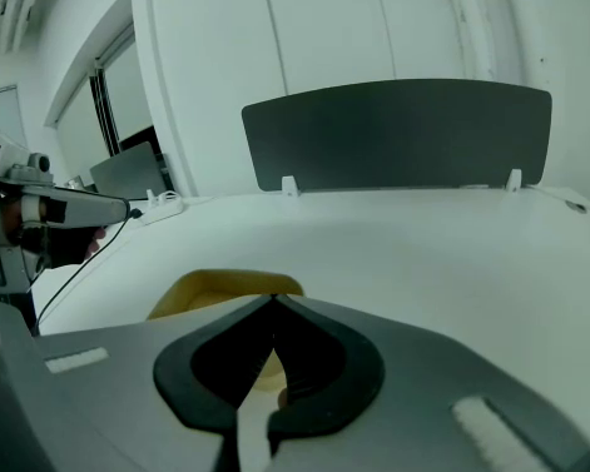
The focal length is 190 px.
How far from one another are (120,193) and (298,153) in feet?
3.218

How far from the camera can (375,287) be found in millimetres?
239

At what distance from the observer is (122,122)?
78.1 cm

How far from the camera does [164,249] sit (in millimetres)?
366

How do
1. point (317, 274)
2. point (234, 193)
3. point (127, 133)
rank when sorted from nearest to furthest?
point (317, 274)
point (234, 193)
point (127, 133)

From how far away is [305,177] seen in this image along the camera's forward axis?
46.3 centimetres

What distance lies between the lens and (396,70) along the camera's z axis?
347 mm

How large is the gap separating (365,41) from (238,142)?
1.576ft

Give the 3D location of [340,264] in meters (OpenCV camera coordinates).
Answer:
(0.066, 0.043, 0.281)

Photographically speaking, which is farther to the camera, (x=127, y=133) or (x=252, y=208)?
(x=127, y=133)

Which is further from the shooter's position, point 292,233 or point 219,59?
point 219,59

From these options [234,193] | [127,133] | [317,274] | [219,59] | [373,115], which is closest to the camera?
[317,274]

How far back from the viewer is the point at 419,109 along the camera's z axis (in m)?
0.303

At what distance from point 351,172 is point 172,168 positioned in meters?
0.684

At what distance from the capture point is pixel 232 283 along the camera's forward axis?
23.7cm

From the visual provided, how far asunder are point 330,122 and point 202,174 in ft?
1.765

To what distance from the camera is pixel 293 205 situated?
45.4 centimetres

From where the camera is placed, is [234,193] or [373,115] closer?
[373,115]

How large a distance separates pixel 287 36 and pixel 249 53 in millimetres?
121

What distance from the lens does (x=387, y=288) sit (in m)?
0.234

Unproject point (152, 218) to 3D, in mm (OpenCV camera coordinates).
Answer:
(-443, -41, 493)

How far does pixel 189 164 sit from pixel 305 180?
50.3 centimetres

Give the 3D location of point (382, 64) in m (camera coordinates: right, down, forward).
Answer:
(0.241, -0.424, 0.346)
